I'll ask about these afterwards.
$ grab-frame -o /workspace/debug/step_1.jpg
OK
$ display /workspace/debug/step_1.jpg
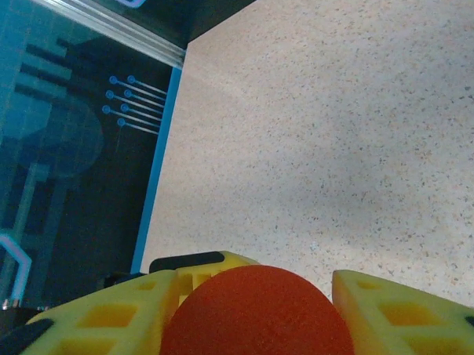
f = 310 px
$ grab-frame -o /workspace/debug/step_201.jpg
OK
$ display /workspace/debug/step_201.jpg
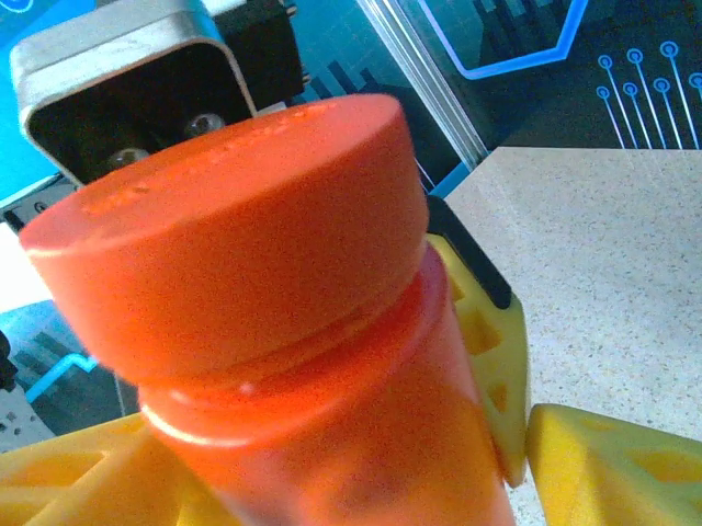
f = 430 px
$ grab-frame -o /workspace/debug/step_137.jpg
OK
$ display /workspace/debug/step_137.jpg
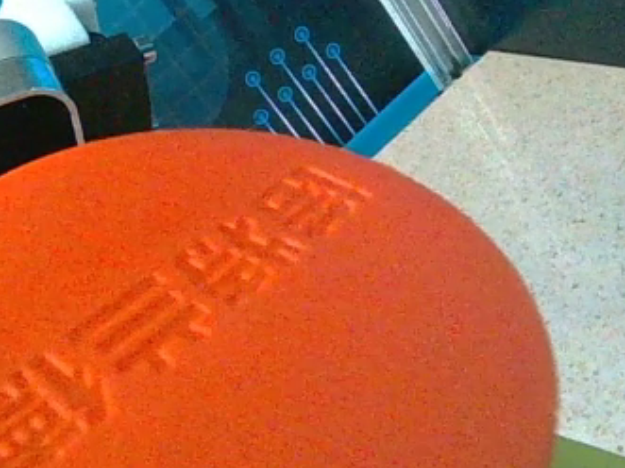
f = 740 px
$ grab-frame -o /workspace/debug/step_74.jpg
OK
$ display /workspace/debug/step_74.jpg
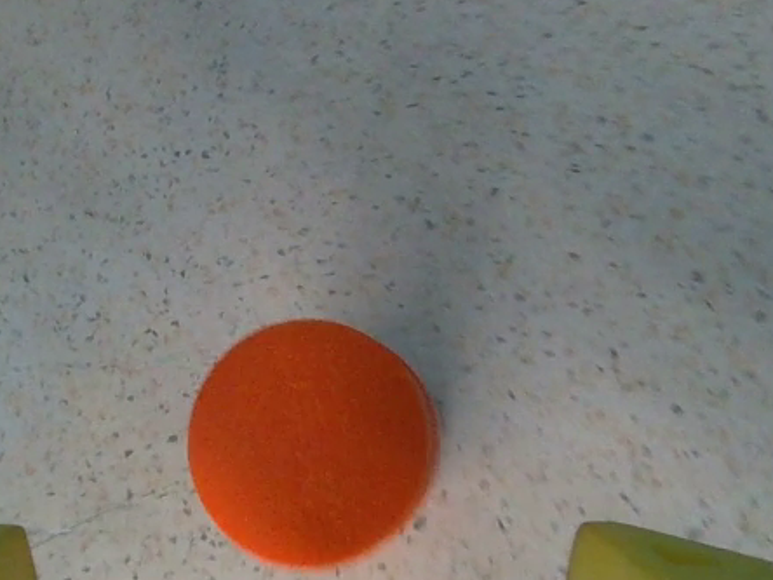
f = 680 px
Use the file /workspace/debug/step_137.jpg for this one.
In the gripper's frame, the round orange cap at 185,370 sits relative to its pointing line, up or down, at 31 mm up.
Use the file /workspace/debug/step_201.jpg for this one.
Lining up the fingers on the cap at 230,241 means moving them 13 mm to the left and 56 mm up.
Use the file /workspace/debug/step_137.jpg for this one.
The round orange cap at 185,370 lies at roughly 60 mm from the camera.
